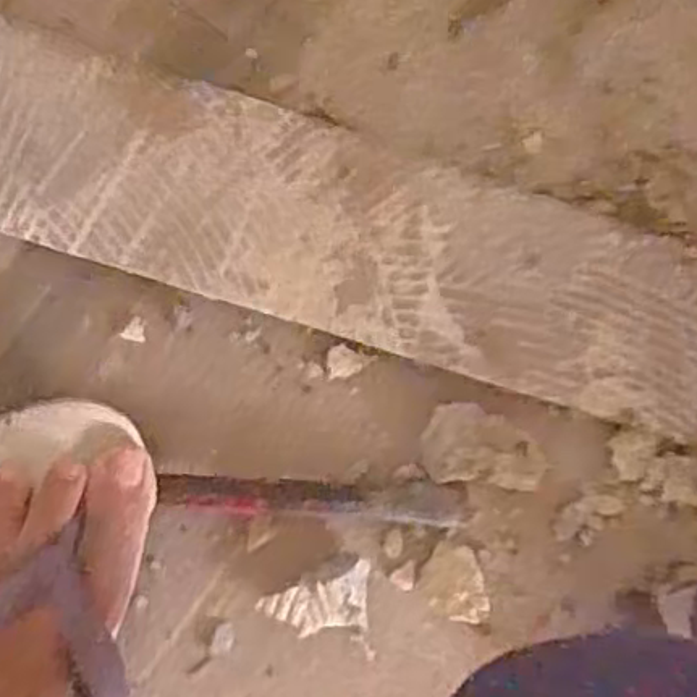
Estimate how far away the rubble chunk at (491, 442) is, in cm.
47.0
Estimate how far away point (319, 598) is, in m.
0.47
